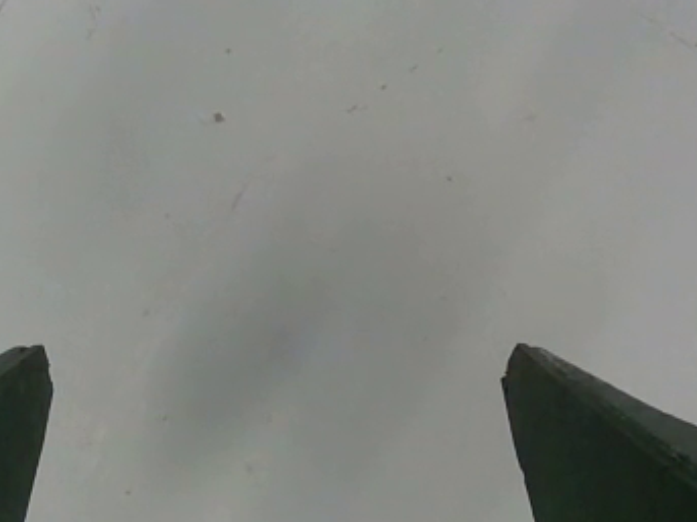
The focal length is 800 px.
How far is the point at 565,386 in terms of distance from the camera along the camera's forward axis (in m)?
0.125

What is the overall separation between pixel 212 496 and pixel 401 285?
0.376 feet

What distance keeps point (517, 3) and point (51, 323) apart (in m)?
0.242

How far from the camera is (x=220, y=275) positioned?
32.4cm

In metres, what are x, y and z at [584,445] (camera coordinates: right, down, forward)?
(0.034, 0.027, 0.116)

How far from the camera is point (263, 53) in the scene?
1.111 ft

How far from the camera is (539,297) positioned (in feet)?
1.112

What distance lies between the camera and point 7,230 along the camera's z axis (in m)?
0.315

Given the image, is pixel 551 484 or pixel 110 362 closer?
pixel 551 484

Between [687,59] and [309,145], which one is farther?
[687,59]

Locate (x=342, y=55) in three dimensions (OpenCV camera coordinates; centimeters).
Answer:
(-0.3, -8.8, 34.3)

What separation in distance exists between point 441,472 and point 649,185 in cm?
15.1

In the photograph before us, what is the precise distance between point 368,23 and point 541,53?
3.00 inches

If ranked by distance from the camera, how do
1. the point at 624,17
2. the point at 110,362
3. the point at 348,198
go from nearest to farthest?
the point at 110,362 < the point at 348,198 < the point at 624,17

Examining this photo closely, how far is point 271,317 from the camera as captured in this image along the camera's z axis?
32.4 centimetres

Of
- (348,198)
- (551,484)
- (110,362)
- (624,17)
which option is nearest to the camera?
(551,484)

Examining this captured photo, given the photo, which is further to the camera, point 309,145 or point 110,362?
point 309,145

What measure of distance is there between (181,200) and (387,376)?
0.111 m

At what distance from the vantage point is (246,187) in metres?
0.330

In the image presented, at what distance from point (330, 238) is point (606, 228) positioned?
0.118 m

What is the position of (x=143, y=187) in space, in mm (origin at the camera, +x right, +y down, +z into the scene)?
(-85, -30, 325)

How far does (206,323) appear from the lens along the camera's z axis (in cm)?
32.0

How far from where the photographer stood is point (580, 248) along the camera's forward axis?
13.53 inches
